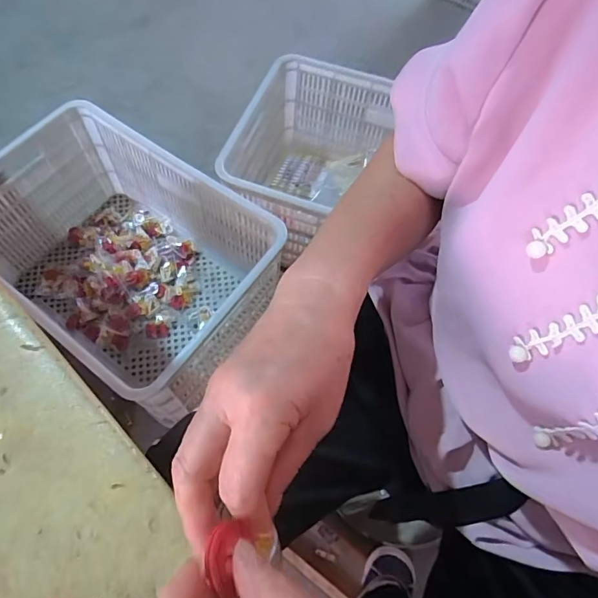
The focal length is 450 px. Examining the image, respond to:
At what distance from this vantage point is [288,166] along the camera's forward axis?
1276 mm

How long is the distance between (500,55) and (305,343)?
18.3cm

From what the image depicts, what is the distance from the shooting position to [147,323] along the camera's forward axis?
41.56 inches

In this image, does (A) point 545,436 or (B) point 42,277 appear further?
(B) point 42,277

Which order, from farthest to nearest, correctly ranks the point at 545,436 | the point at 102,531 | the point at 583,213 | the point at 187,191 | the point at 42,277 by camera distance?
the point at 42,277 → the point at 187,191 → the point at 545,436 → the point at 102,531 → the point at 583,213

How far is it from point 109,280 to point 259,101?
1.869 feet

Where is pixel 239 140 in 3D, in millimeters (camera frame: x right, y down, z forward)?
(-141, -370, 1004)

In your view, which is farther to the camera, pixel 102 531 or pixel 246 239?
pixel 246 239

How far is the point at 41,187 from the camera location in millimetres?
999

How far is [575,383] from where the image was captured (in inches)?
9.87

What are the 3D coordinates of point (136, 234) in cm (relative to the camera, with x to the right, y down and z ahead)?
(-42.6, -17.1, 113.0)

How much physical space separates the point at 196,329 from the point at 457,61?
91.5 cm

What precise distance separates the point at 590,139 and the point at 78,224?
3.950 ft

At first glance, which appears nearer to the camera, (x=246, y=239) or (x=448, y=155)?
(x=448, y=155)

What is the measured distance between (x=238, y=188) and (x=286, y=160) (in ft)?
1.390

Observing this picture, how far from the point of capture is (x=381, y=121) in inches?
44.88

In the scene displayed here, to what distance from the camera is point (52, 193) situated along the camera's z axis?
1.040 meters

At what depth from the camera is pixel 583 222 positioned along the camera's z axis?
235 mm

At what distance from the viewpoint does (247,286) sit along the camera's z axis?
79.3cm

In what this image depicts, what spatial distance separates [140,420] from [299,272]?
83.0 centimetres

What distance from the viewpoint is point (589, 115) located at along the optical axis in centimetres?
21.7

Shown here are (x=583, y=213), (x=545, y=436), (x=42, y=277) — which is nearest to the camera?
(x=583, y=213)

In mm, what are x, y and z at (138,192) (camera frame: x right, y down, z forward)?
(-431, -288, 1149)
